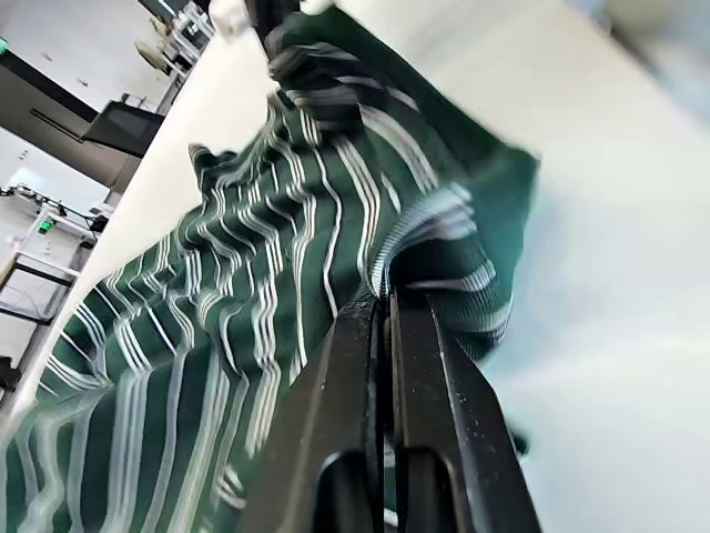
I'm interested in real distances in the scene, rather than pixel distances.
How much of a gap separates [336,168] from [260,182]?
0.09m

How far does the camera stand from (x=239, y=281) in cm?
23.1

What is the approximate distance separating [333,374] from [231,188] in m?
0.30

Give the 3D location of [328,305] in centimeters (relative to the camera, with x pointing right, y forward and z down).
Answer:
(-1.8, 15.2, 1.0)

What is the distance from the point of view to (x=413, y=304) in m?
0.08

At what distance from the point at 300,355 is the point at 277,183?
0.15 metres

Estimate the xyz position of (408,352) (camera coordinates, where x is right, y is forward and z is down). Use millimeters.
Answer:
(8, 64, 13)

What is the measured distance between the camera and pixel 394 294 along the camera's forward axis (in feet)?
0.26

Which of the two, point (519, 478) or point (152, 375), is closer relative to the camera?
point (519, 478)

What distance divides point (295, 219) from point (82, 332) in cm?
26.5

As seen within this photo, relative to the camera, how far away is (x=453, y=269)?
9.1cm

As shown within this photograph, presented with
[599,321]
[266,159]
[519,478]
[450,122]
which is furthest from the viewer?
[266,159]

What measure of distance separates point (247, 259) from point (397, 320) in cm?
19.6

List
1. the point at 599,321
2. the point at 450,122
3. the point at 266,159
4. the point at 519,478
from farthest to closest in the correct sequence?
the point at 266,159, the point at 450,122, the point at 599,321, the point at 519,478

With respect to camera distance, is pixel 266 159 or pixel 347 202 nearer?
pixel 347 202

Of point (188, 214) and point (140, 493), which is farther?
point (188, 214)

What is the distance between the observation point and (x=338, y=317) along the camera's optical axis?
0.245 ft

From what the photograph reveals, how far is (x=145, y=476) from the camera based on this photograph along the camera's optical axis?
178 millimetres

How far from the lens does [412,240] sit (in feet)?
0.28

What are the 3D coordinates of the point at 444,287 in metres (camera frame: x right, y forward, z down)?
(0.021, 0.092, 0.001)

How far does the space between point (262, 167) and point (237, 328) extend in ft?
0.53

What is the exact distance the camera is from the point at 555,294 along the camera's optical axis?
11.3cm

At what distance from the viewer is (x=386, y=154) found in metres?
0.17
